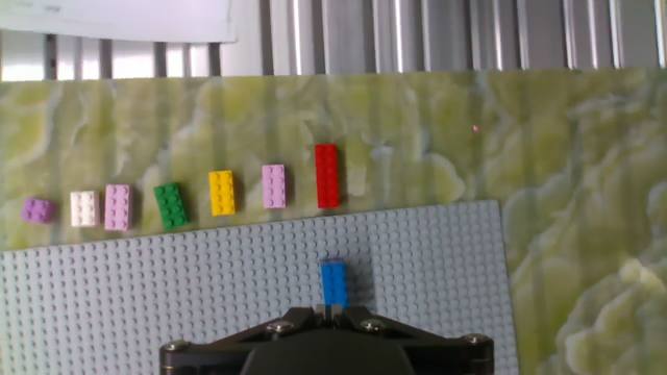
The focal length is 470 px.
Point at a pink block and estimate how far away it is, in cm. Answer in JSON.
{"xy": [272, 171], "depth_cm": 34.6}
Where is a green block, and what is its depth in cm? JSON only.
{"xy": [168, 194], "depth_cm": 33.9}
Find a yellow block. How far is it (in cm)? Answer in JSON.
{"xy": [223, 207], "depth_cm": 34.0}
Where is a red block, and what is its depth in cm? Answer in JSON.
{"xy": [325, 150], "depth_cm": 34.5}
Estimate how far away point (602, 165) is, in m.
0.366
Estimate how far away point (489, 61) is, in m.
0.366
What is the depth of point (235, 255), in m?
0.346
